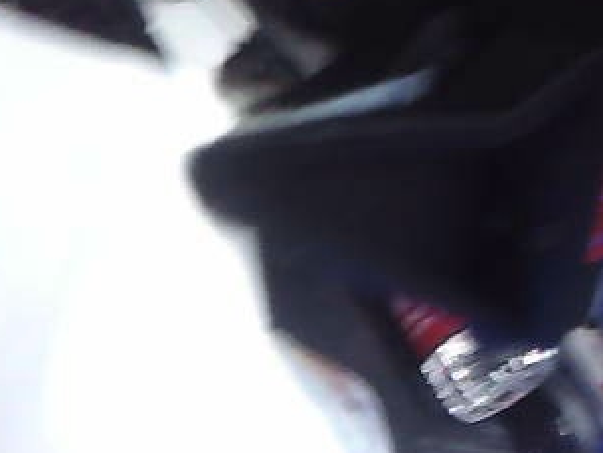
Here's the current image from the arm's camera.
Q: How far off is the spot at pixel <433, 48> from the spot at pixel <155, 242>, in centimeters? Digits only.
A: 24.8
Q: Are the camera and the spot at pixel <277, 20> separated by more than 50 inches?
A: No
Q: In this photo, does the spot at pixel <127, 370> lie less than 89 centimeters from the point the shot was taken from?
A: Yes
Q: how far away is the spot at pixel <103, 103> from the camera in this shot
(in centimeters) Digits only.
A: 41.3
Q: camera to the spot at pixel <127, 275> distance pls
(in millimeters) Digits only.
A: 393
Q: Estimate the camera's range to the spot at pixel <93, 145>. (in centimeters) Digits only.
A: 42.6
